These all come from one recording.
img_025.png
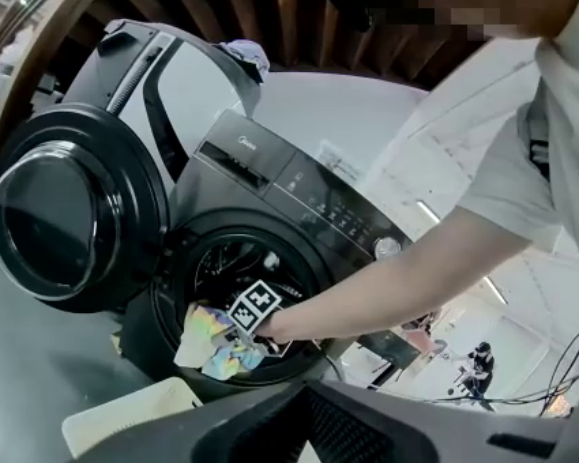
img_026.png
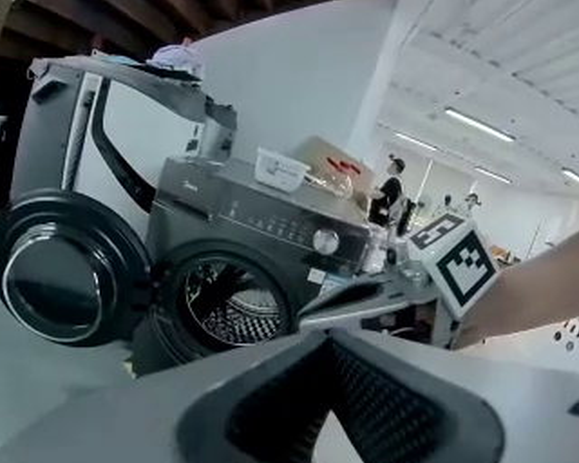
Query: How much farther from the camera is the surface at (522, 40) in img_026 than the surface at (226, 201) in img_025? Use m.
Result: 1.031 m
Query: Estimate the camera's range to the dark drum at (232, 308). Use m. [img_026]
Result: 1.241 m
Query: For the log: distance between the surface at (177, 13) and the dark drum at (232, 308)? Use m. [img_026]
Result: 1.924 m
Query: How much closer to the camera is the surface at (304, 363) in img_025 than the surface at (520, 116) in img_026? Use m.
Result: 2.196 m
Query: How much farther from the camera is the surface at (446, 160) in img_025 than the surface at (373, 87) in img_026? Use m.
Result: 0.338 m
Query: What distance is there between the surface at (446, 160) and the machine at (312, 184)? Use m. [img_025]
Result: 2.900 m
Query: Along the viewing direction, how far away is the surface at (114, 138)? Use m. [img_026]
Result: 0.835 m
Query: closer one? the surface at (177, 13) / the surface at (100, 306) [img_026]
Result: the surface at (100, 306)
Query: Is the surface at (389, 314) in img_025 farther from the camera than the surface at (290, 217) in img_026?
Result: no
